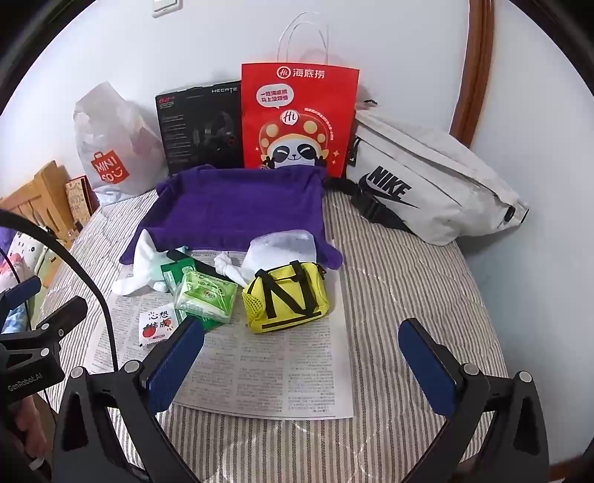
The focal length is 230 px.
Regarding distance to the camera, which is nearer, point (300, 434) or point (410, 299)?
point (300, 434)

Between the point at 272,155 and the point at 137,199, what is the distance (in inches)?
14.56

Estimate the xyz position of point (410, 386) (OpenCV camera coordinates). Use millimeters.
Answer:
(135, 167, 225)

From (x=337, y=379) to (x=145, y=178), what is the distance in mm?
595

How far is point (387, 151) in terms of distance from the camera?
39.4cm

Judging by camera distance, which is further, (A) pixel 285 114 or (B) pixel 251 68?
(A) pixel 285 114

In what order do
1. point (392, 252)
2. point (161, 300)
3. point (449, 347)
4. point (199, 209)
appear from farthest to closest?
point (199, 209) → point (392, 252) → point (161, 300) → point (449, 347)

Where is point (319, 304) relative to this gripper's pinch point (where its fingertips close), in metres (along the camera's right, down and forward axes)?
(0.019, 0.025, 0.139)

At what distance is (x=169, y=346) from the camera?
0.073 m

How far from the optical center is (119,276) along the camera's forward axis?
1.012 feet

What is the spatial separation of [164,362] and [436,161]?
428mm

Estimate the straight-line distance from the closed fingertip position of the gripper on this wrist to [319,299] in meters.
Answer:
0.141

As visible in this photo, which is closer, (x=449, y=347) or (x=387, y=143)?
(x=449, y=347)

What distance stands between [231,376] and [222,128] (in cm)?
47.5

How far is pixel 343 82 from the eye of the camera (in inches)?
13.83

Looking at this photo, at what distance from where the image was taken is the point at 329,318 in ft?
0.955

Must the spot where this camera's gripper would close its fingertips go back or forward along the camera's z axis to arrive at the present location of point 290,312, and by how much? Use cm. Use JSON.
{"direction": "forward", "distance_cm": 13.2}

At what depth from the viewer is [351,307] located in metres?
0.307

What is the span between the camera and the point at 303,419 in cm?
19.9

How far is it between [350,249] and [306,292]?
151 millimetres

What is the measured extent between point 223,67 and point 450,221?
59.1 centimetres

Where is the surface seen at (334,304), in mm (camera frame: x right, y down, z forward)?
(44, 71, 307)

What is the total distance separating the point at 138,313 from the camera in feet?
0.889

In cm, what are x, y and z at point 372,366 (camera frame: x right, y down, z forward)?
(8.7, 14.0, 24.7)

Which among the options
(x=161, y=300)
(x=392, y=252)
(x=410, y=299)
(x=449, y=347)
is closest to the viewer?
(x=449, y=347)

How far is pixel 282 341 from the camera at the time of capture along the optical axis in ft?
0.874

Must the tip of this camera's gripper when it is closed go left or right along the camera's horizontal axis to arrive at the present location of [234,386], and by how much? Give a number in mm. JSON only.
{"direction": "left", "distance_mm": 79}
